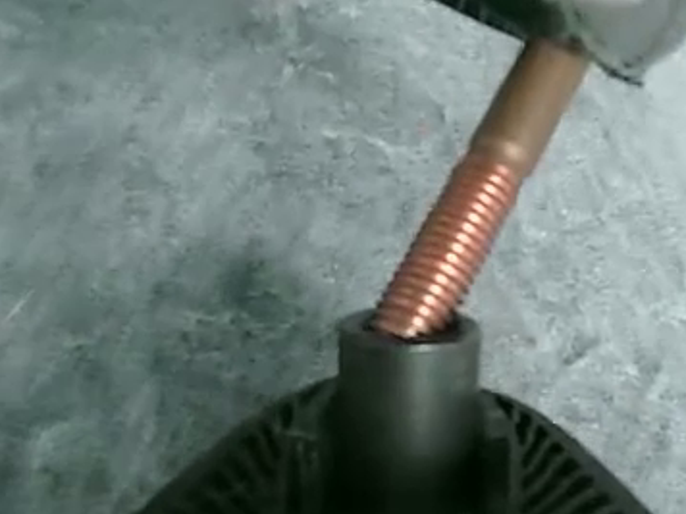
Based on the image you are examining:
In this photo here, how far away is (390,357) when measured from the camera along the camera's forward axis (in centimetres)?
11.2

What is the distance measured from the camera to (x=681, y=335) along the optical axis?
221 millimetres

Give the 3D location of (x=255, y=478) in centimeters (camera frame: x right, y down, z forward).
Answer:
(-1.0, 2.6, 10.6)

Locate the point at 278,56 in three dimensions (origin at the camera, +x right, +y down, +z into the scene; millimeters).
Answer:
(-18, -55, 242)

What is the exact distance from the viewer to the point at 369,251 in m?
0.215

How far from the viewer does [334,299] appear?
0.206 m

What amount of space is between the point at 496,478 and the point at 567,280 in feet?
0.387

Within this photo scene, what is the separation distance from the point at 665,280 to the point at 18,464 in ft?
0.532

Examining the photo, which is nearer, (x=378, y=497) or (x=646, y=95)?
(x=378, y=497)

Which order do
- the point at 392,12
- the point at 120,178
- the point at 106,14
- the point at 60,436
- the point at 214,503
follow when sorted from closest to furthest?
the point at 214,503
the point at 60,436
the point at 120,178
the point at 106,14
the point at 392,12

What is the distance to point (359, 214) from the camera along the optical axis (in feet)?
0.721

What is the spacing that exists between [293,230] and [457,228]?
9.7 centimetres

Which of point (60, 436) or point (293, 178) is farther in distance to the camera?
point (293, 178)

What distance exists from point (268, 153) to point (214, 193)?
1.9cm

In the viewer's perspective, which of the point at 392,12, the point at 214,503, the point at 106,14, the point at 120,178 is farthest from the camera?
the point at 392,12

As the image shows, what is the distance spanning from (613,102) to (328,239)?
110mm

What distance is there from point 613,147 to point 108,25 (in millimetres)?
145

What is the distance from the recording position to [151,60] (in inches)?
9.14

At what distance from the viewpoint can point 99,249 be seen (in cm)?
20.1

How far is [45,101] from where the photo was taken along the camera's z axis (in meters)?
0.219

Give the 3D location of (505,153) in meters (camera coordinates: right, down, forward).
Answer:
(0.024, -0.016, 0.128)

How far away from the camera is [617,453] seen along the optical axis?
0.654 feet

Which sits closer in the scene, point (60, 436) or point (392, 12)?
point (60, 436)
